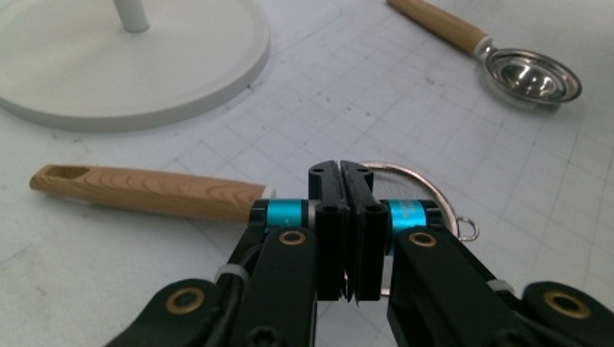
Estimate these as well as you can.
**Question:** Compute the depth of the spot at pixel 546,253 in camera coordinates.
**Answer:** About 17.0 cm.

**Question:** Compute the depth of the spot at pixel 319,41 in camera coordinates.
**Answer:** About 27.7 cm.

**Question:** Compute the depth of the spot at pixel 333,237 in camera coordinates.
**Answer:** About 7.2 cm.

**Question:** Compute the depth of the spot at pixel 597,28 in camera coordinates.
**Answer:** About 34.8 cm.

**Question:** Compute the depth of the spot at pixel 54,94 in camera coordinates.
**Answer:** About 19.4 cm.

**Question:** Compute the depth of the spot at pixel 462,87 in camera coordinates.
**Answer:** About 25.5 cm.

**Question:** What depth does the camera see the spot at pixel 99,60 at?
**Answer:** 21.8 cm, roughly.

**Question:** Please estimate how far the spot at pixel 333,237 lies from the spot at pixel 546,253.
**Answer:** I get 16.1 cm.

